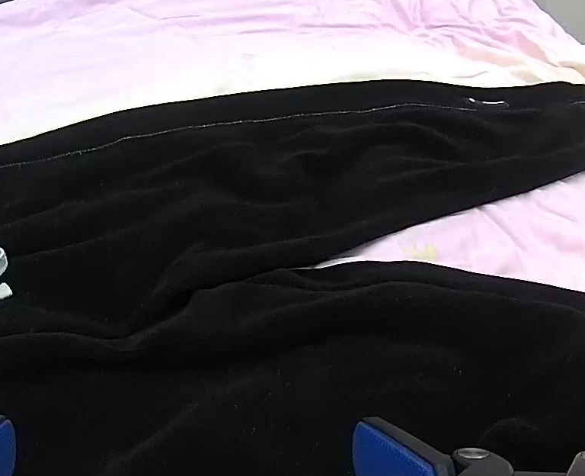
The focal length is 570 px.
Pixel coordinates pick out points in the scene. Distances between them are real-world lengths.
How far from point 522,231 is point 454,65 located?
1.134ft

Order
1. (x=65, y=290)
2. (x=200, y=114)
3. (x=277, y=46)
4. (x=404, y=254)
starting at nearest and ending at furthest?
(x=65, y=290) < (x=404, y=254) < (x=200, y=114) < (x=277, y=46)

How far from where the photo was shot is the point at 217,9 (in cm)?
78.7

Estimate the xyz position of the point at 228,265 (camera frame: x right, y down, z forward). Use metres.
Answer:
(-0.045, 0.019, 0.400)

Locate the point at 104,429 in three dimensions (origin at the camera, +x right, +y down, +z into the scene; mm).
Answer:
(-102, 106, 290)

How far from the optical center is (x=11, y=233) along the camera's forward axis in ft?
1.294

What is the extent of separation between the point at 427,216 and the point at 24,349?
33.7 cm

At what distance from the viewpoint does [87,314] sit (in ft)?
1.172

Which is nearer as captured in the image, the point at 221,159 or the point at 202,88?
the point at 221,159

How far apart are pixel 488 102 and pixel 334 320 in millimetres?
429

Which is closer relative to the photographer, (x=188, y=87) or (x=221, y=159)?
(x=221, y=159)

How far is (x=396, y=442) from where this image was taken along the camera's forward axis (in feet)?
0.390

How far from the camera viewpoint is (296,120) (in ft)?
1.882

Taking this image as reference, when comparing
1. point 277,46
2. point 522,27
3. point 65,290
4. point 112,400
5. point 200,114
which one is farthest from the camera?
point 522,27

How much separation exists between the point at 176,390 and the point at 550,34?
33.43 inches

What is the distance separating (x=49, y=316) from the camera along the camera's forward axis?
34.5 cm

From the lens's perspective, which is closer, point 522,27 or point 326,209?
point 326,209

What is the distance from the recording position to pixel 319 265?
427mm

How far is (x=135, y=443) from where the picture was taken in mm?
286

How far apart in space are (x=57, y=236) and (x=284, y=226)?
0.583 feet

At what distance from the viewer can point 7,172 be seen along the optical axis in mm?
447

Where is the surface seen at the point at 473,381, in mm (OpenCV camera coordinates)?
(118, 88, 342)

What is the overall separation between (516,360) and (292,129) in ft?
1.041
